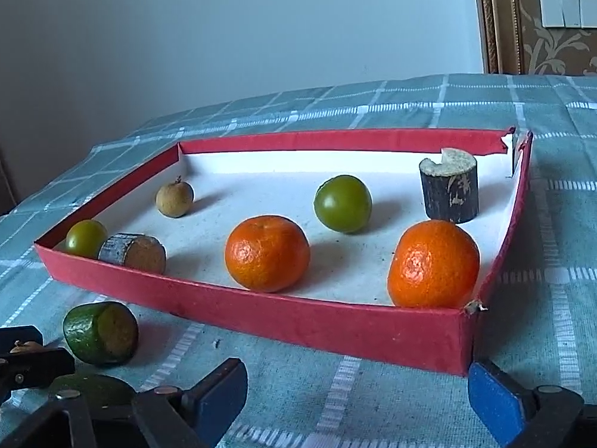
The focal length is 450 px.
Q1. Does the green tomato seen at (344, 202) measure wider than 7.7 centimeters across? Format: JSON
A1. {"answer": false}

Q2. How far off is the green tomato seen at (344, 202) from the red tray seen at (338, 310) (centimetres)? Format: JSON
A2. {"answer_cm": 10.5}

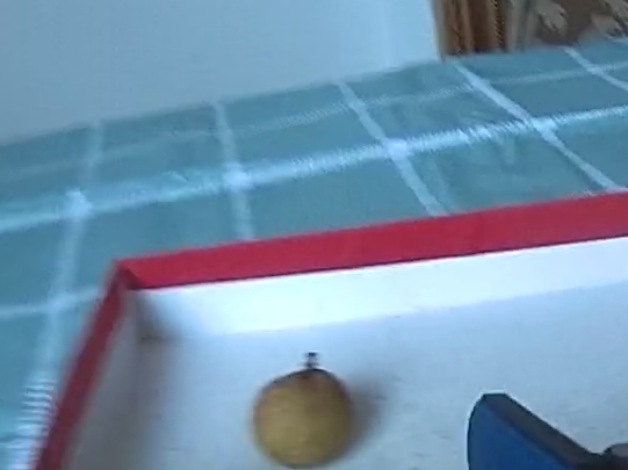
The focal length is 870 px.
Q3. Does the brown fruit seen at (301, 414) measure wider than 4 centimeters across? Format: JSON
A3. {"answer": false}

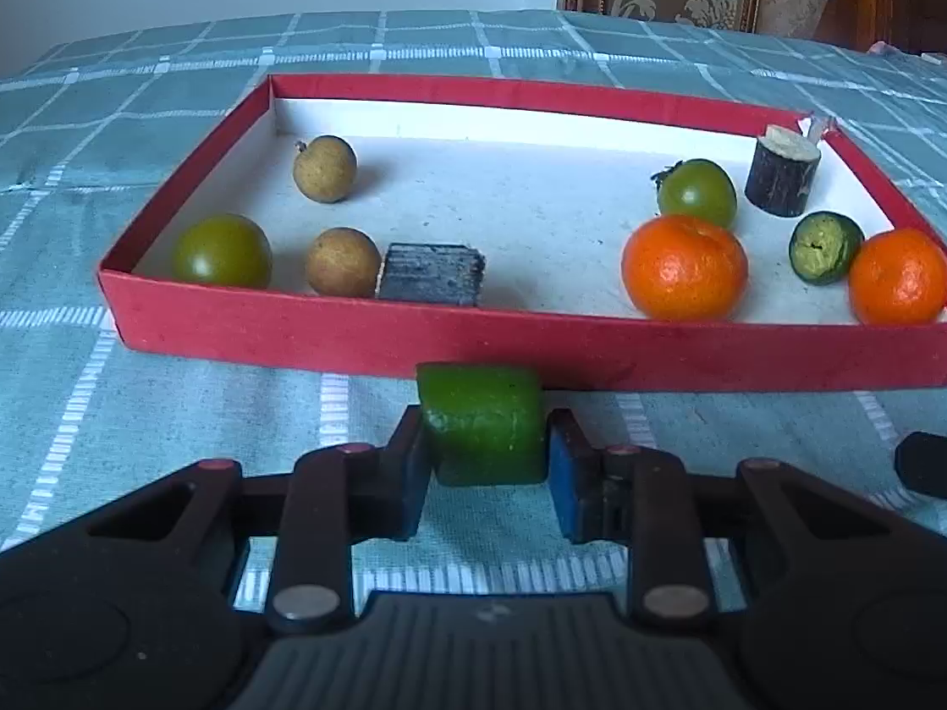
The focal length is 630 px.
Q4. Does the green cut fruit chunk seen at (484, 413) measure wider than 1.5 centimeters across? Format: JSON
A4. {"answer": true}

